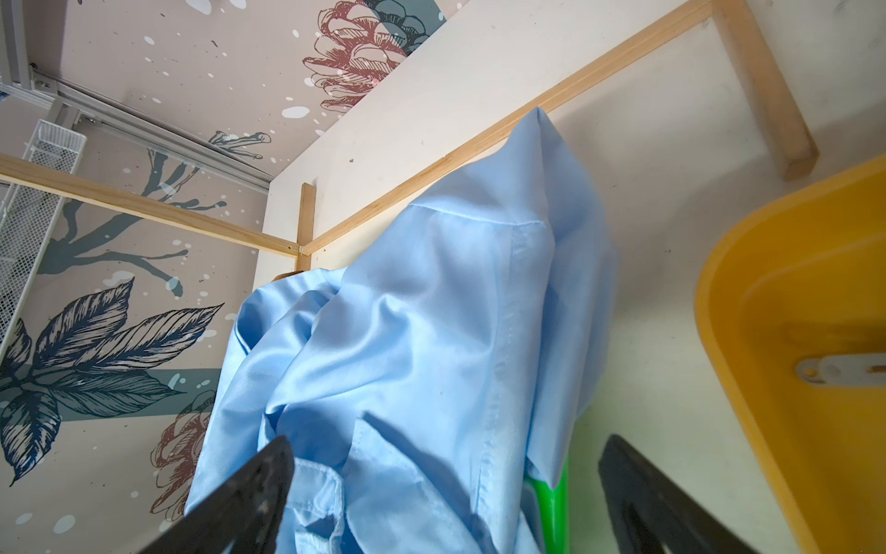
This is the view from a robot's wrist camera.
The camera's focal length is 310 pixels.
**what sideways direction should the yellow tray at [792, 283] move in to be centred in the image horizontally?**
Left

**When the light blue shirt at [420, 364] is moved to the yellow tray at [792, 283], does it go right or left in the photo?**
Right

